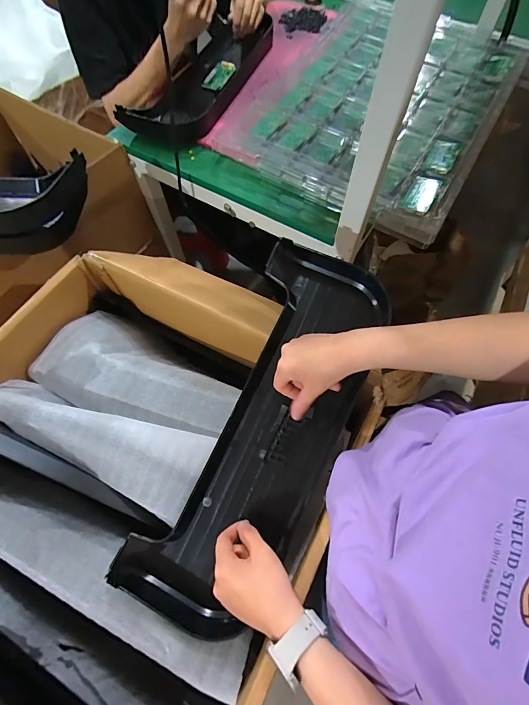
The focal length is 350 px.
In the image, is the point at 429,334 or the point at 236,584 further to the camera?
the point at 429,334

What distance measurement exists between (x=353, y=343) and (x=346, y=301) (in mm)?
119

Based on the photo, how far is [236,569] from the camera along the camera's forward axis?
35.6cm

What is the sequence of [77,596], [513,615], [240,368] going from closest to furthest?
[513,615], [77,596], [240,368]

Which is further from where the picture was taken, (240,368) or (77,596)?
(240,368)

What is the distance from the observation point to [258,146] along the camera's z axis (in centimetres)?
67.7

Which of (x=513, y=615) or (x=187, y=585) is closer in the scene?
(x=513, y=615)

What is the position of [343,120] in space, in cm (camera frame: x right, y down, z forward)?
(16.6, -48.9, 73.0)

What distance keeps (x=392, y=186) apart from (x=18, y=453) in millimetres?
745

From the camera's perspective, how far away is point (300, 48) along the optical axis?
82.8 centimetres

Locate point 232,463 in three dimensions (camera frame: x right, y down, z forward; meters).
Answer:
(-0.043, 0.149, 0.466)

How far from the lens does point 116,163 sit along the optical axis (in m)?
0.78

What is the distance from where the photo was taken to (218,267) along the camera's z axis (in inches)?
64.67

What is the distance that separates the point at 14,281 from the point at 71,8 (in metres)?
0.57

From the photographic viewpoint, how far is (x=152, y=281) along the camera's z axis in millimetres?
543

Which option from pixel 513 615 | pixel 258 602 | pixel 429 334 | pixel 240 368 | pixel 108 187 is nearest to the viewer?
pixel 513 615

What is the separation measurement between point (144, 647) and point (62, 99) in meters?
1.68

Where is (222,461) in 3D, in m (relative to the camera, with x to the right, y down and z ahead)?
(-0.056, 0.148, 0.468)

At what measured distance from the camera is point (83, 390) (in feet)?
1.76

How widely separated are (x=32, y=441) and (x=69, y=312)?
216mm

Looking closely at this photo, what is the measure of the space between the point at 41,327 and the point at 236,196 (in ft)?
1.40

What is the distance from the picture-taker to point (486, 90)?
758 mm

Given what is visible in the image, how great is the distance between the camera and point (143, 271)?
56.0cm
